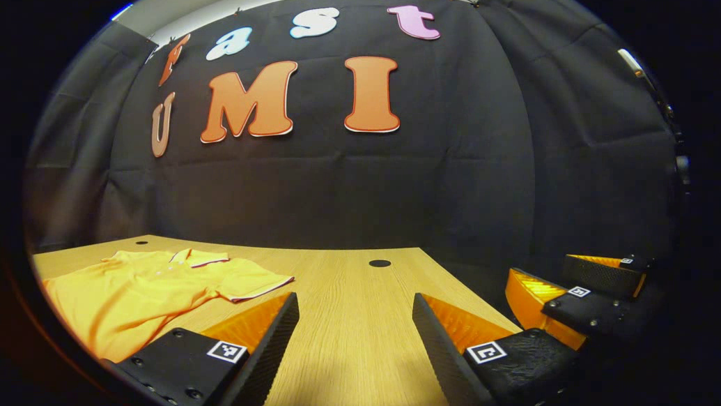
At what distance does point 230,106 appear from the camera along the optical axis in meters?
0.626

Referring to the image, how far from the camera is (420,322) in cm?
12.4

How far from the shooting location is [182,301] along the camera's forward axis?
0.814ft

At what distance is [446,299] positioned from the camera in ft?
1.092

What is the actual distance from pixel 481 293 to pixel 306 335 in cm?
65.0

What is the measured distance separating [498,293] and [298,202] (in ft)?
2.505

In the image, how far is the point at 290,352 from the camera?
199 mm

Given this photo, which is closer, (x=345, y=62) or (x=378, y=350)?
(x=378, y=350)

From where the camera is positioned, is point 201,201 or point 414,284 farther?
point 201,201

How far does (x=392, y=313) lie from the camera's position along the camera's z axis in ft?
1.002

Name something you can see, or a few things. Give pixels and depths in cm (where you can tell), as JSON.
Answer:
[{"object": "yellow shirt", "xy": [141, 291]}, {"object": "bare wood-grain table", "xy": [357, 336], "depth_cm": 24.4}]

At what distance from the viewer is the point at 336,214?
2.184 feet

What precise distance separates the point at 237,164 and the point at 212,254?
0.334 metres

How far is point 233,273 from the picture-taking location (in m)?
0.433

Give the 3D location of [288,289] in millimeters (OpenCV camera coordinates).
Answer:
(-139, 192, 388)

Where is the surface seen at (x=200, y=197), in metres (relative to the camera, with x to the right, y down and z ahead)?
(-0.570, -0.022, 0.651)

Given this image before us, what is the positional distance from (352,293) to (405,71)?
75.6cm

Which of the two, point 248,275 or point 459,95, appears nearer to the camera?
point 248,275
